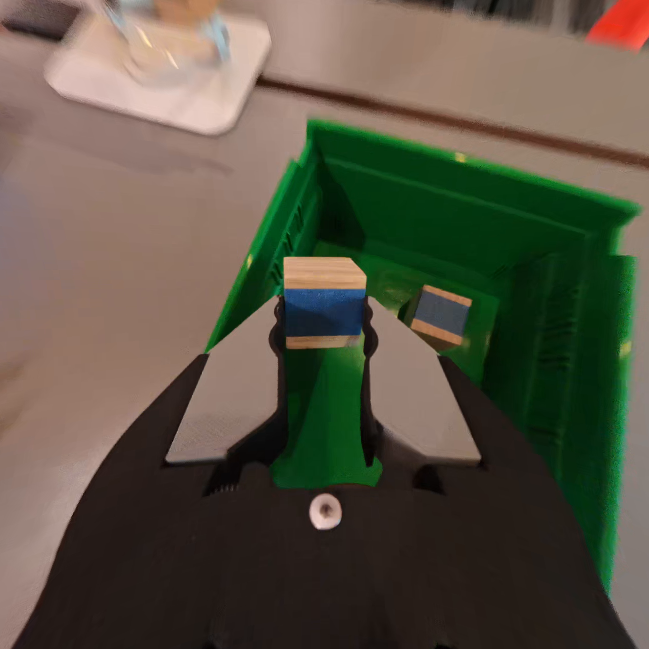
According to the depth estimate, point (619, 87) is 31 centimeters from the camera.
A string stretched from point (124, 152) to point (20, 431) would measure 29 centimeters.
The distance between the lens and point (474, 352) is 25 centimeters.
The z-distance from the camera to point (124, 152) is 29 centimeters.
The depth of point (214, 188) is 28 centimeters.
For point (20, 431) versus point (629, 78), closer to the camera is point (20, 431).
